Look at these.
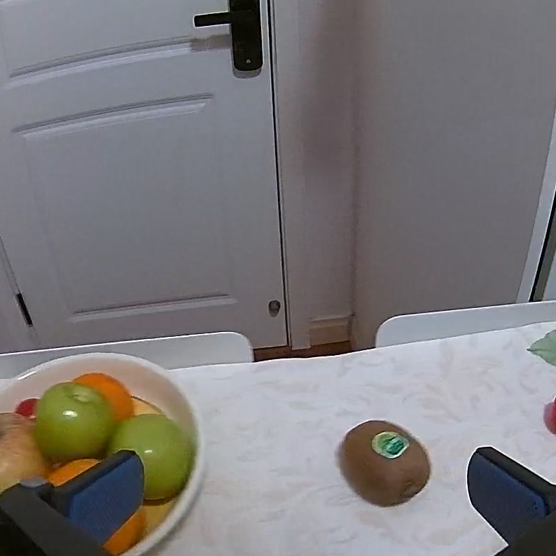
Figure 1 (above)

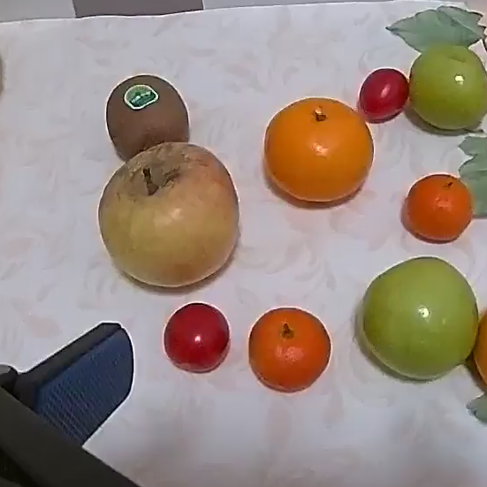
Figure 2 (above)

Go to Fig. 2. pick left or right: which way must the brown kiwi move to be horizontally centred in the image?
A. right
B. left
A. right
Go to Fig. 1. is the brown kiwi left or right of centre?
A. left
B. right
B. right
